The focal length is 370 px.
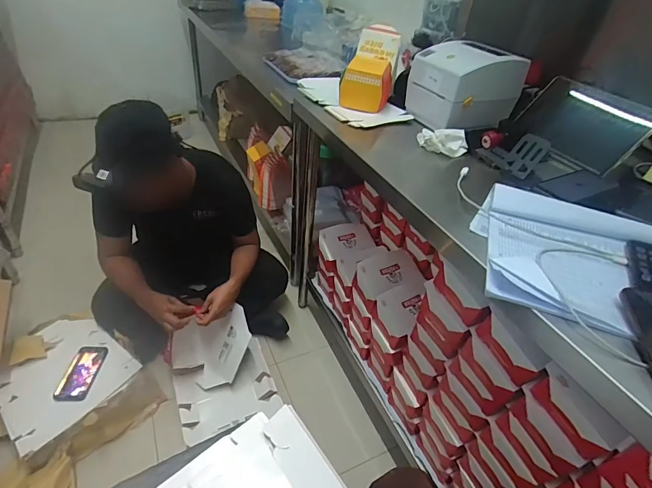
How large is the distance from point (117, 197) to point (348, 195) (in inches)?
38.02

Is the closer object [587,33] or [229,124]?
[587,33]

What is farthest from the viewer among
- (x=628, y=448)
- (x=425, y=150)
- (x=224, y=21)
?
(x=224, y=21)

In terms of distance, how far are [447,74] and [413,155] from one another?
0.621 feet

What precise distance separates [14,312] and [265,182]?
1074 millimetres

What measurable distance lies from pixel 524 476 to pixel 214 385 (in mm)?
874

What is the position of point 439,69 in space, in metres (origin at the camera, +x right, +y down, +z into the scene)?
(0.252, -0.387, 0.828)

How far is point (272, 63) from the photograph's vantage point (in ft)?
4.207

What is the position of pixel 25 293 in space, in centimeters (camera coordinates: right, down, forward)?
(-118.9, 19.5, 147.9)

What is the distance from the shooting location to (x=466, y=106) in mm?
802

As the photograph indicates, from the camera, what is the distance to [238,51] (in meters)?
2.091

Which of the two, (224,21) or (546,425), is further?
(224,21)

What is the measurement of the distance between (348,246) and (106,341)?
790mm

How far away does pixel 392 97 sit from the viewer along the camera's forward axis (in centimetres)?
105.2

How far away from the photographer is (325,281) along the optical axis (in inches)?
50.18

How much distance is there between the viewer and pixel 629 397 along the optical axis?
0.382 meters

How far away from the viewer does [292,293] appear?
1496mm

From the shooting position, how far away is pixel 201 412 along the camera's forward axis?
112.1 centimetres

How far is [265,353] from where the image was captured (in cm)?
128.8

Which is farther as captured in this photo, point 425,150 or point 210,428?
point 210,428

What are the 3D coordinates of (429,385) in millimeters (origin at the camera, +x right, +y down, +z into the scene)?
(233, 321, 845)

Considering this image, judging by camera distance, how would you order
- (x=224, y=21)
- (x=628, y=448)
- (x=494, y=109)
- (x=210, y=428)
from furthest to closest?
(x=224, y=21) > (x=210, y=428) > (x=494, y=109) > (x=628, y=448)

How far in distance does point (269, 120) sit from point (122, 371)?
1.145 metres
